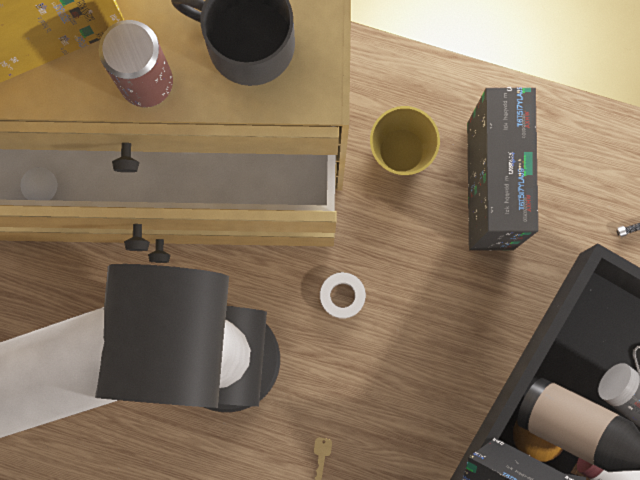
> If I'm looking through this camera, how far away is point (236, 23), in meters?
Around 1.41 m.
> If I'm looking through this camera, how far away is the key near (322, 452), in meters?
Around 1.79 m.
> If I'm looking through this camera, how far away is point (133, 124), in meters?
Around 1.41 m.
